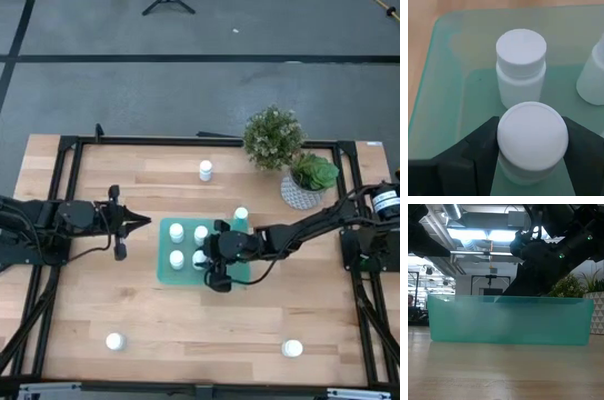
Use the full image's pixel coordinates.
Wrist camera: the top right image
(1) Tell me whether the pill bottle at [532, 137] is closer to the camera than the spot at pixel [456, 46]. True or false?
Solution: true
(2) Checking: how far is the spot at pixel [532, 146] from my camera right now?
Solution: 8.5 centimetres
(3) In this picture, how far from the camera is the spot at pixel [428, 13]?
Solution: 26.3 centimetres
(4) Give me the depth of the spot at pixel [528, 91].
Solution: 13.9 centimetres
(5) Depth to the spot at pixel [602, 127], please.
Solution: 15.9 centimetres
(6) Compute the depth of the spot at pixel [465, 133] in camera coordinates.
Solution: 16.4 centimetres
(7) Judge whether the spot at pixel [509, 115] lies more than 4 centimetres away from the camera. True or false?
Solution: true
